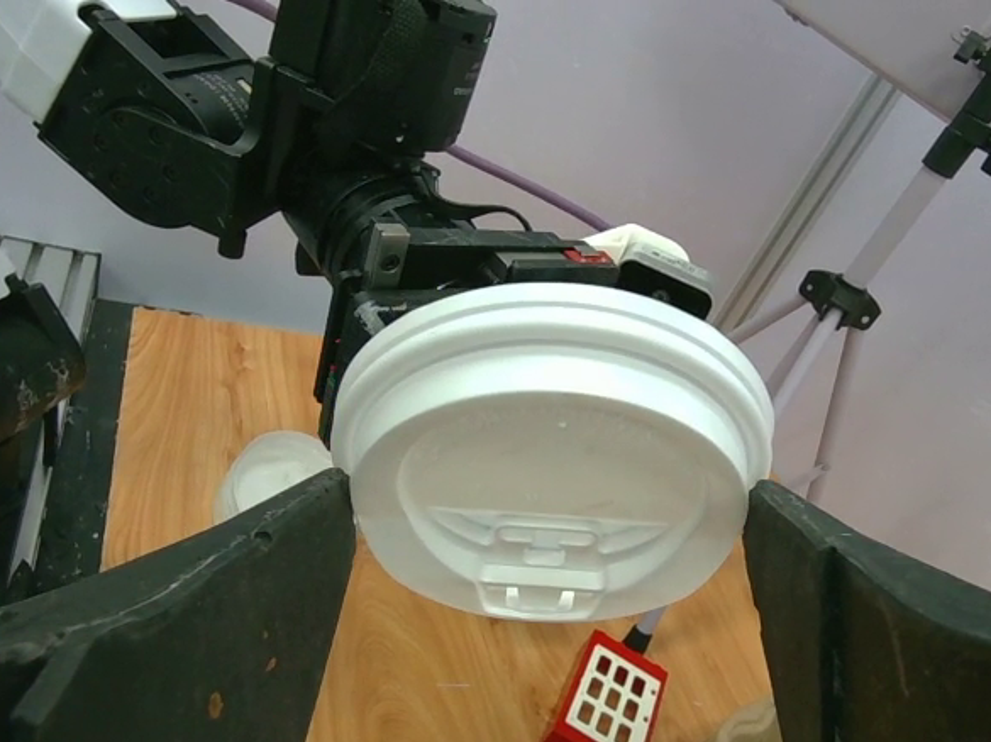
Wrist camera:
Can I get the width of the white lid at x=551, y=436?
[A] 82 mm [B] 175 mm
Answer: A
